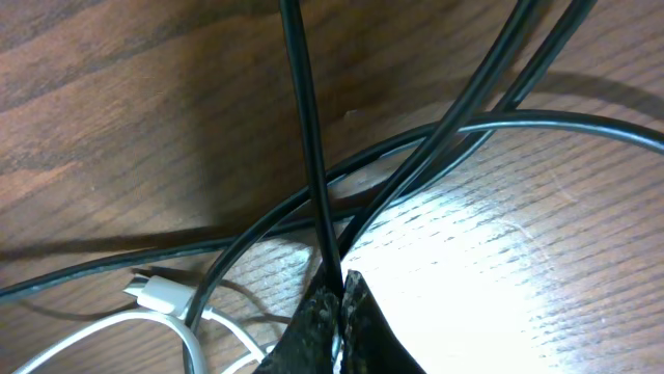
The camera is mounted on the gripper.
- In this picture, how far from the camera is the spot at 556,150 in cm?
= 9.7
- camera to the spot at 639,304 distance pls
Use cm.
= 11.1
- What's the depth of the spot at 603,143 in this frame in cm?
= 9.6
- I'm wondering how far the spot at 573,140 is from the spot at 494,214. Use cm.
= 3.0
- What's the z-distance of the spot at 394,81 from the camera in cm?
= 9.3
